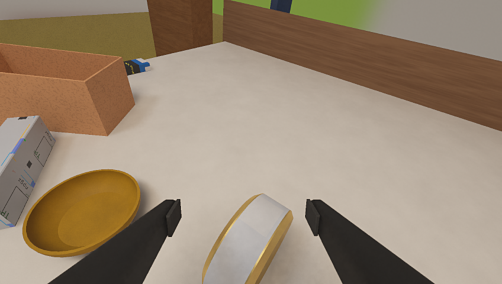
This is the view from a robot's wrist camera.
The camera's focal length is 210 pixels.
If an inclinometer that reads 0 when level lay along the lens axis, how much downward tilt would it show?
40 deg
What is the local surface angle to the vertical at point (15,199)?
0 deg
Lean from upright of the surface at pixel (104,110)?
0 deg
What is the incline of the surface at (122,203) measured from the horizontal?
0 deg
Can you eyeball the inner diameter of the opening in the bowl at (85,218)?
8.5 centimetres
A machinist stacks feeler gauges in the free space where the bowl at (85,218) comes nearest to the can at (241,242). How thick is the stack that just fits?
8.9 centimetres
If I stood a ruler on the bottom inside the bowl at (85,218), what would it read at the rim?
2.1 centimetres
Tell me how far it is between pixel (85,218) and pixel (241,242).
17.7 centimetres
